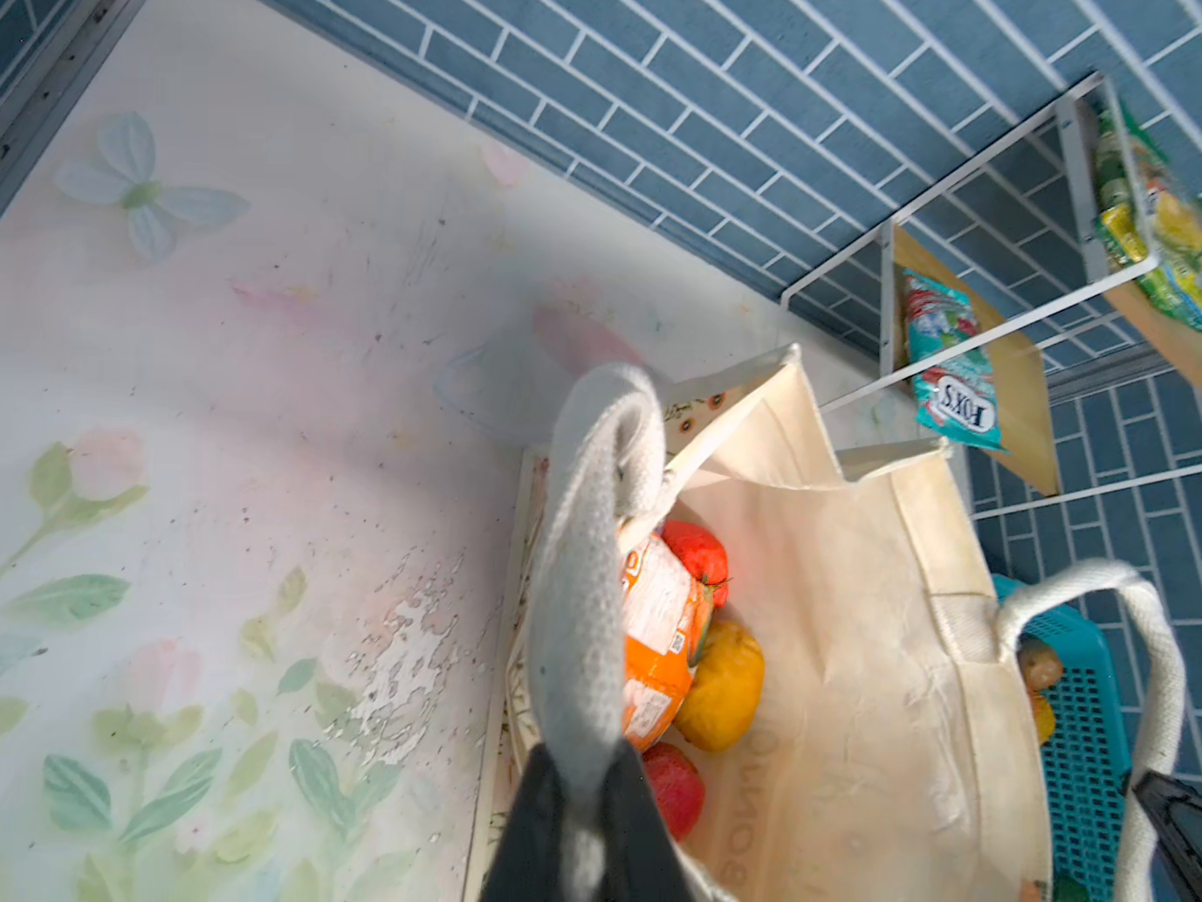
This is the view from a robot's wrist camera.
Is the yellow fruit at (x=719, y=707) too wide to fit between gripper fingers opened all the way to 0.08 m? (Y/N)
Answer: N
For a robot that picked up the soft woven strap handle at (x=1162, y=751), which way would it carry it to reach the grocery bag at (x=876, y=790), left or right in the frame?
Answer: left
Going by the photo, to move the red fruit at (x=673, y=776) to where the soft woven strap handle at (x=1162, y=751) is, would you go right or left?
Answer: right
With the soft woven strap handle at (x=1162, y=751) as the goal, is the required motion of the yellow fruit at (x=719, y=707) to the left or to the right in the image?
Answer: right
